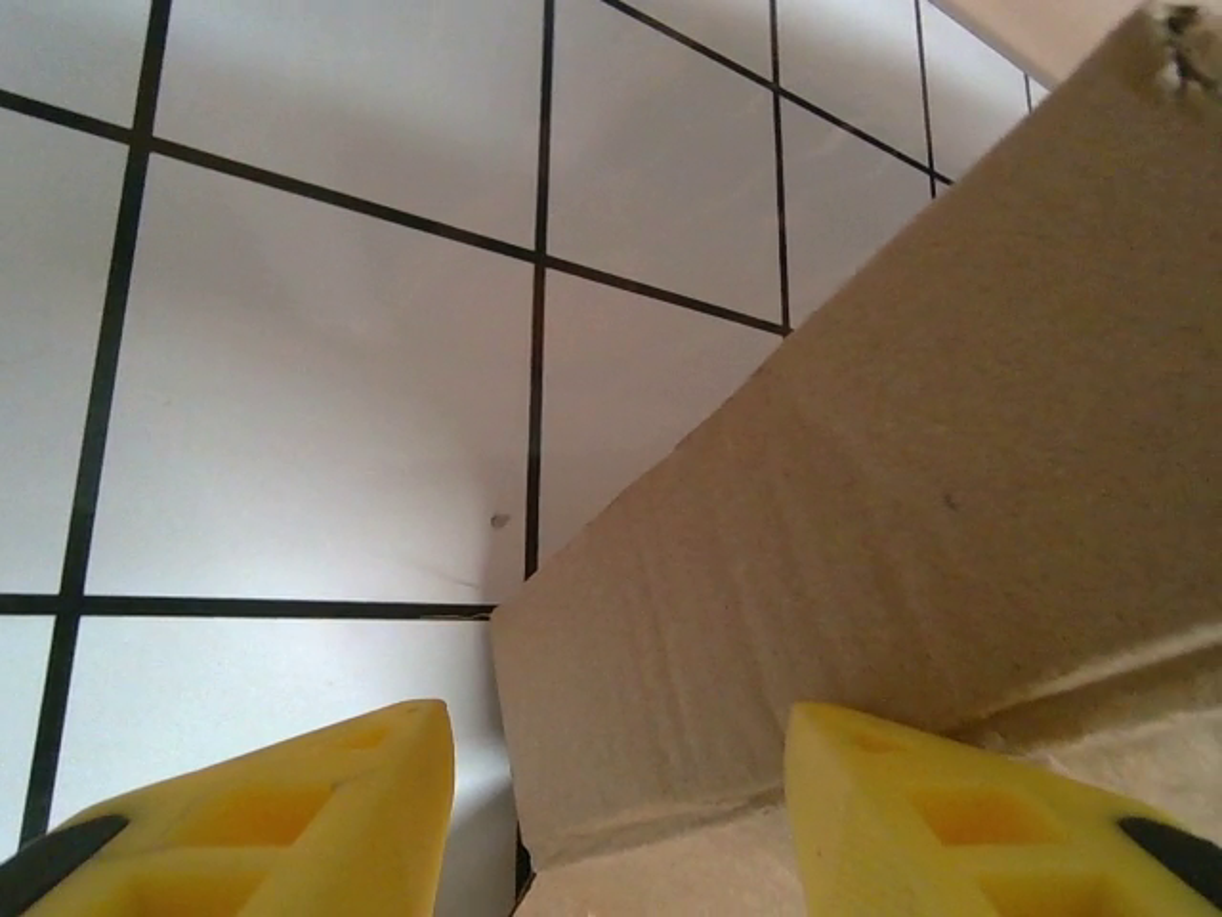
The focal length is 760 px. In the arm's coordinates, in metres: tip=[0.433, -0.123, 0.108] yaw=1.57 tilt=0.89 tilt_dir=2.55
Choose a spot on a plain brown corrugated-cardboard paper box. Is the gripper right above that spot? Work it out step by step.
Plain brown corrugated-cardboard paper box: pixel (944, 524)
Where the gripper would land: (372, 696)
Offset right in the image ≈ 0.018 m
Offset up in the image ≈ 0.024 m
Image right, in the arm's axes = (cos(yaw), sin(yaw)) = (cos(1.57), sin(1.57)) = (0.001, 1.000)
Image up, in the arm's axes = (-sin(yaw), cos(yaw)) = (-1.000, 0.001)
Move = offset right × image right + offset up × image up = 0.018 × (0.001, 1.000) + 0.024 × (-1.000, 0.001) = (-0.024, 0.018) m
Goal = tip + move = (0.433, -0.123) + (-0.024, 0.018) = (0.409, -0.105) m
Length of the move = √((-0.024)² + 0.018²) = 0.030 m
Lined up (within 0.02 m)? 0.030 ≥ 0.02, so no
